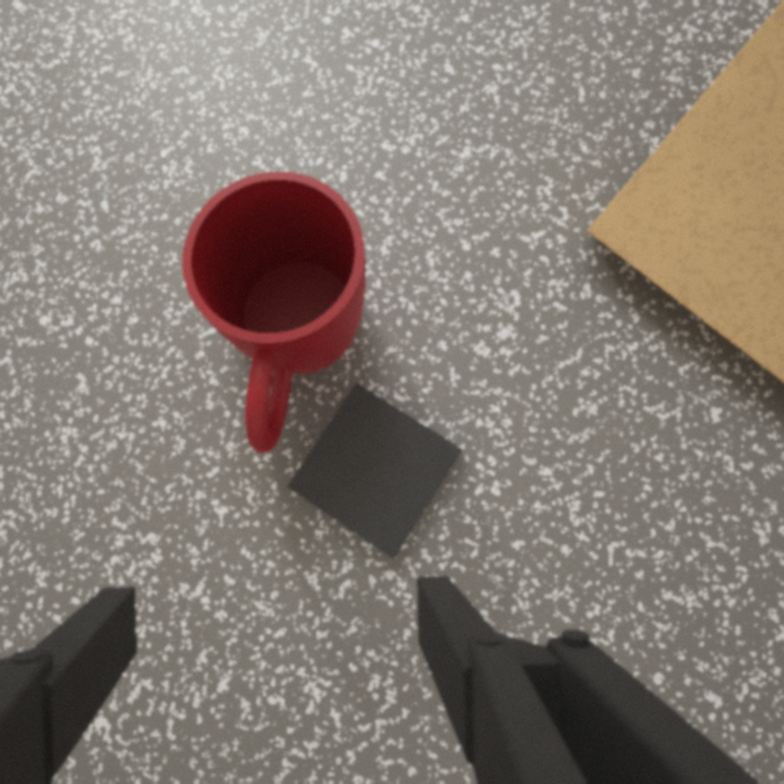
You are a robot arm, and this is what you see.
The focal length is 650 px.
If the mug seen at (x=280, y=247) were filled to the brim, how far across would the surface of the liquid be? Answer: 71 mm.
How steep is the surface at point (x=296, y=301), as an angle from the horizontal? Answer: 0 deg.
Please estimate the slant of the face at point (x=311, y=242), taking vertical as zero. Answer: 7 deg.
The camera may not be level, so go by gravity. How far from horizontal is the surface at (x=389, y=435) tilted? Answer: 0 deg.
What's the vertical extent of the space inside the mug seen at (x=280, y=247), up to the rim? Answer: 75 mm.
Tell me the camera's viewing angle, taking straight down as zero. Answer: 13 deg.
